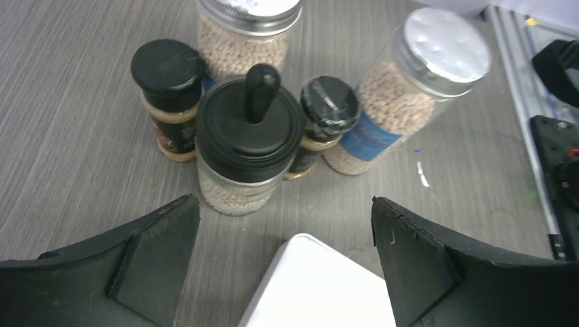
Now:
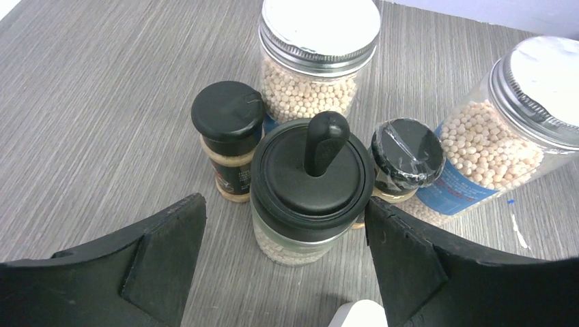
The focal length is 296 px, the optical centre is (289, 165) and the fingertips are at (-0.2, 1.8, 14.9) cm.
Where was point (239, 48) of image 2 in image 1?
[171, 10]
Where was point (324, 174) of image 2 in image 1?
[262, 121]
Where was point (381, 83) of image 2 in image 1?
[311, 49]
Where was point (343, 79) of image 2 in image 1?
[274, 38]
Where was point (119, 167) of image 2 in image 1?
[48, 132]
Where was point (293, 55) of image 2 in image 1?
[228, 14]
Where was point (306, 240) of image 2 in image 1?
[249, 180]
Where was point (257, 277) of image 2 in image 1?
[205, 228]
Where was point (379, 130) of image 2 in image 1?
[306, 85]
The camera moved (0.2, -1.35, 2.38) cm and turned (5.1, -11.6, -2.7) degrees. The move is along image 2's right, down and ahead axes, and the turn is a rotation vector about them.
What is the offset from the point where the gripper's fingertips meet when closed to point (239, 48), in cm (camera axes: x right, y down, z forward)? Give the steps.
Match in image 1: (171, 10)
Lens distortion: small
With the camera's turn undone = (171, 10) rotated by (-5.1, 11.6, 2.7) degrees = (245, 46)
Parallax in x = 245 - 239 = 6 px, too small to triangulate
Estimated depth: about 32.6 cm
Right of the camera = (x - centre x) * depth / focal length = (239 - 289) * 32.6 / 296 = -5.5 cm
Down from the camera = (y - centre y) * depth / focal length = (48 - 165) * 32.6 / 296 = -12.9 cm
Offset = (right, down, depth) - fingertips = (-5.5, -12.9, 32.6) - (-0.2, 1.8, 14.9) = (-5.3, -14.7, 17.7) cm
Between the fingers? no
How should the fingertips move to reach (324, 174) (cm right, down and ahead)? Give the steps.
Match in image 1: (262, 121)
Lens distortion: small
With the camera's turn undone = (262, 121) rotated by (-5.1, 11.6, 2.7) degrees = (324, 148)
Parallax in y = 148 - 174 = -26 px
Pixels from centre = 148 - 165 = -17 px
Depth = (focal length * move down - pixels from centre * move ahead) / parallax = (296 * (-1.35) - (-17) * 2.38) / (-26) = (-399.6 - (-40.46)) / (-26) = -359.14 / (-26) = 13.8 cm
Right of the camera = (x - centre x) * depth / focal length = (324 - 289) * 13.8 / 296 = 1.6 cm
Down from the camera = (y - centre y) * depth / focal length = (174 - 165) * 13.8 / 296 = 0.4 cm
Offset = (right, down, depth) - fingertips = (1.6, 0.4, 13.8) - (-0.2, 1.8, 14.9) = (1.8, -1.4, -1.1) cm
Between the fingers? maybe
